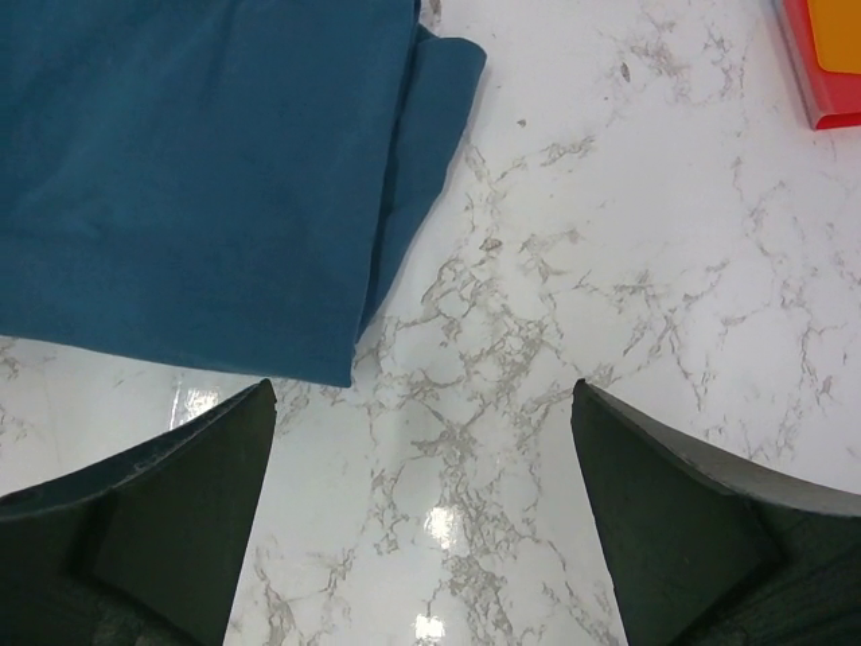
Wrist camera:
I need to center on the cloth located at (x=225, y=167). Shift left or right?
Going by the photo, left.
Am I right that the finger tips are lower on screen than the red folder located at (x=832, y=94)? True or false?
True.
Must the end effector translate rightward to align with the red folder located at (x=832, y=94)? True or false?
true
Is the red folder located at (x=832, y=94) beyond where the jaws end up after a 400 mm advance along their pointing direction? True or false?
false
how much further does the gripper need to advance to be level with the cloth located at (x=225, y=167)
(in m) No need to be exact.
Around 0.16 m to go.
